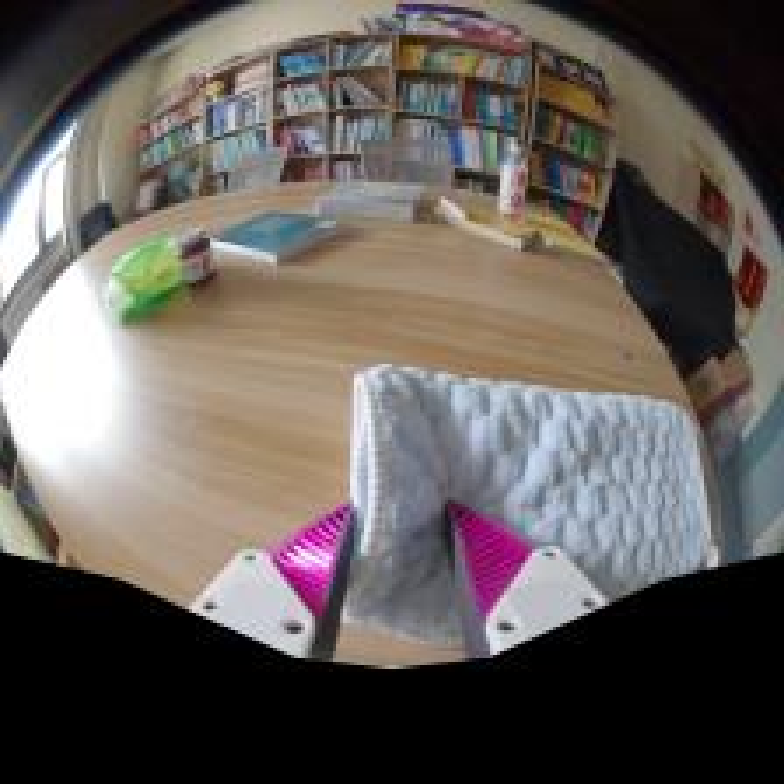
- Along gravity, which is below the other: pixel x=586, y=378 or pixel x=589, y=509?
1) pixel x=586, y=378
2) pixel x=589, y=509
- 1)
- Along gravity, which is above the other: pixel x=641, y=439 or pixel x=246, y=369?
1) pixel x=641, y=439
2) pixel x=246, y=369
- 1)
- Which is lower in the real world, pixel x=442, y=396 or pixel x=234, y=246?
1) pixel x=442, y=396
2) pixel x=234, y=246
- 2)
